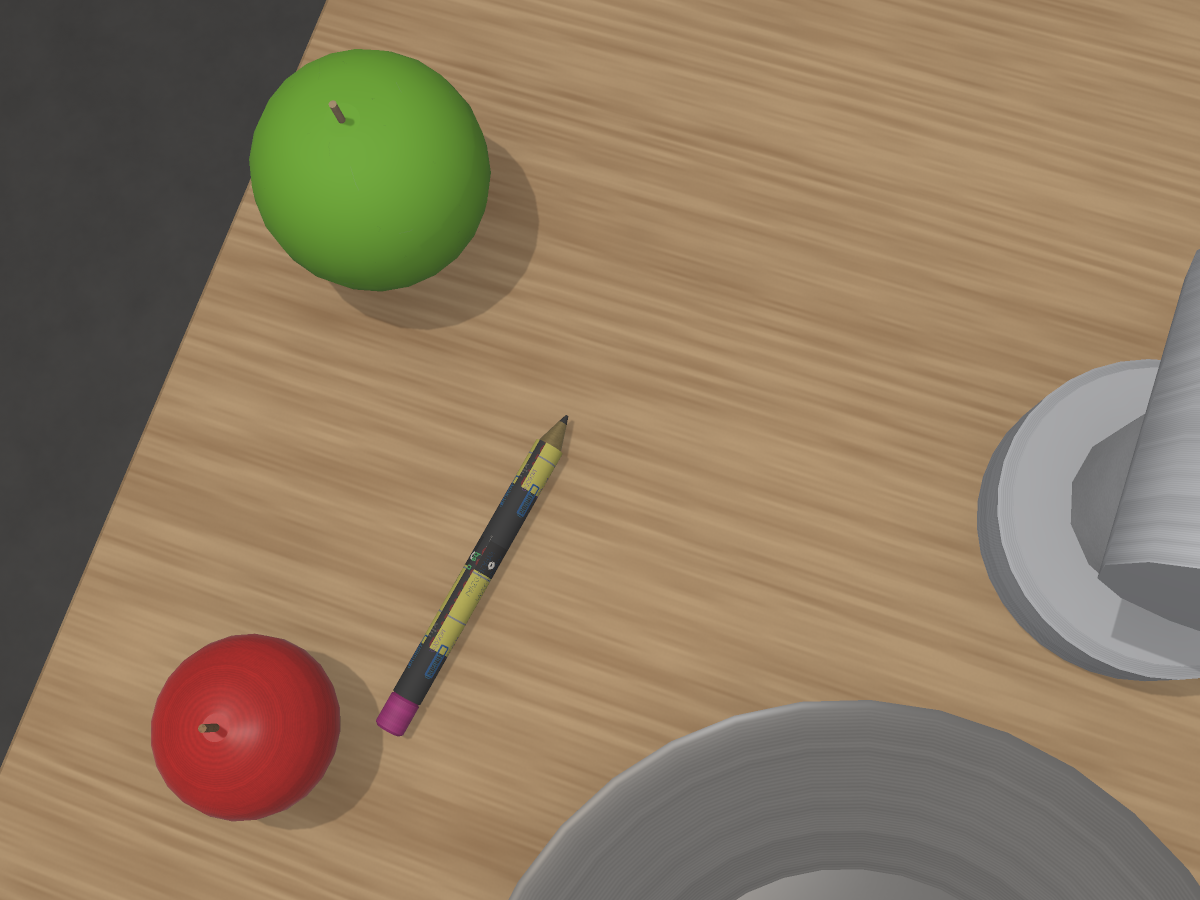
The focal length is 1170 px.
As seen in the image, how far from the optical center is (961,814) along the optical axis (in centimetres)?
37.9

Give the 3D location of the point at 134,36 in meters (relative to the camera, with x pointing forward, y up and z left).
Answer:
(1.514, 0.537, 0.604)

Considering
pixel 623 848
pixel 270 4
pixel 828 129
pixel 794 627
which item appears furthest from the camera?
pixel 270 4

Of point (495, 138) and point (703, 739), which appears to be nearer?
point (703, 739)

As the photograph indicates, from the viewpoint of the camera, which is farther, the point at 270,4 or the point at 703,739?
the point at 270,4

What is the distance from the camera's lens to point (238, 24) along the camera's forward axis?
4.947ft

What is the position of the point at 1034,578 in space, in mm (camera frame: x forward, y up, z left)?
(370, -41, -138)

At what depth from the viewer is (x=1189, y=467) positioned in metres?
0.267

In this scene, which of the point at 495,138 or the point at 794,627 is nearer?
the point at 794,627

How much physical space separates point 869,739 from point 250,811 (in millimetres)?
199

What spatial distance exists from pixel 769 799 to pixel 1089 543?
0.429 ft

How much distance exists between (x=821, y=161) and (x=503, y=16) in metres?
0.139

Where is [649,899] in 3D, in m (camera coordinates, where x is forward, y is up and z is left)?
(0.381, -0.147, -0.016)

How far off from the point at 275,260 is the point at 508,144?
0.328 ft

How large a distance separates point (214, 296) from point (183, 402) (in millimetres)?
43

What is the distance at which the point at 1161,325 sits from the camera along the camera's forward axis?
1.376 feet

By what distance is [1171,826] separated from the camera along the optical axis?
1.260 ft

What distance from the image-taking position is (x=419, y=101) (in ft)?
1.249

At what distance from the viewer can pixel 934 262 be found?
430 mm

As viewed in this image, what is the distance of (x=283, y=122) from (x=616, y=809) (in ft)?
0.816

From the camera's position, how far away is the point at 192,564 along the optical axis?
1.393 feet

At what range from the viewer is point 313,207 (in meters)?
0.377

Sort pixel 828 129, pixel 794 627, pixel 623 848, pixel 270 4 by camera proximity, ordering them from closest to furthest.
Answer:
pixel 623 848 → pixel 794 627 → pixel 828 129 → pixel 270 4
